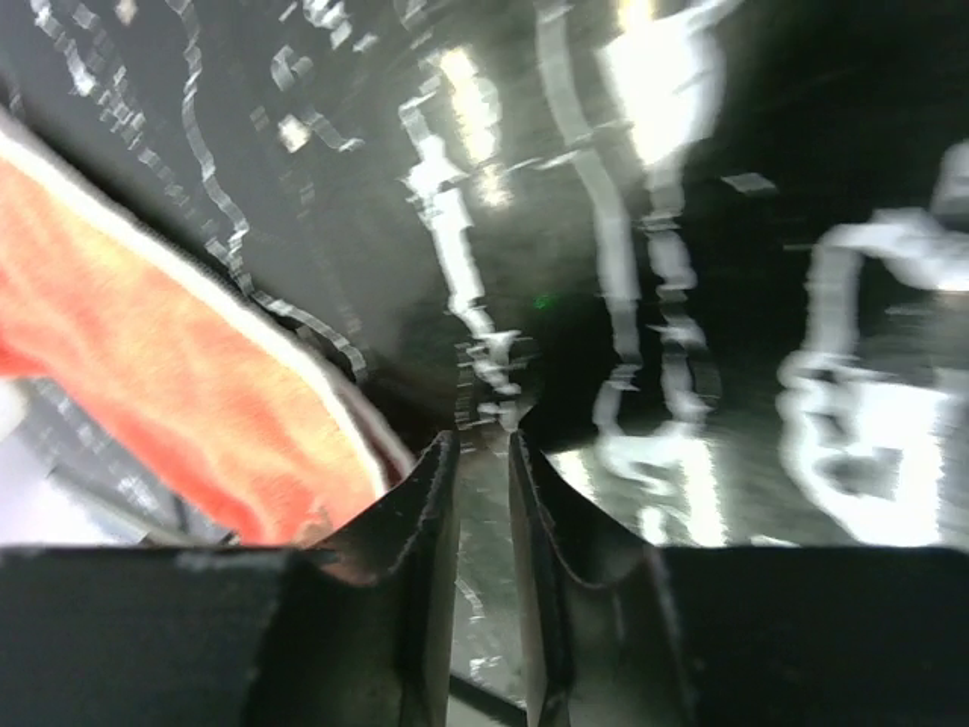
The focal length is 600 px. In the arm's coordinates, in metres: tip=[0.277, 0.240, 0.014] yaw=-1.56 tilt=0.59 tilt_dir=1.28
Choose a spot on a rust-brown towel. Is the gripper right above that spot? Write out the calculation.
Rust-brown towel: at (247, 424)
Where the gripper would land: (495, 432)
Gap right in the image ≈ -0.092 m
Gap up in the image ≈ -0.034 m
Image right, in the arm's axes = (cos(yaw), sin(yaw)) = (cos(-1.56), sin(-1.56)) = (0.011, -1.000)
Image up, in the arm's axes = (-sin(yaw), cos(yaw)) = (1.000, 0.011)
Move = gap right × image right + gap up × image up = -0.092 × (0.011, -1.000) + (-0.034) × (1.000, 0.011) = (-0.035, 0.092) m
Target = tip + move = (0.277, 0.240) + (-0.035, 0.092) = (0.242, 0.332) m
Distance to move = √((-0.035)² + 0.092²) = 0.098 m
Lined up (within 0.02 m)? 0.098 ≥ 0.02, so no
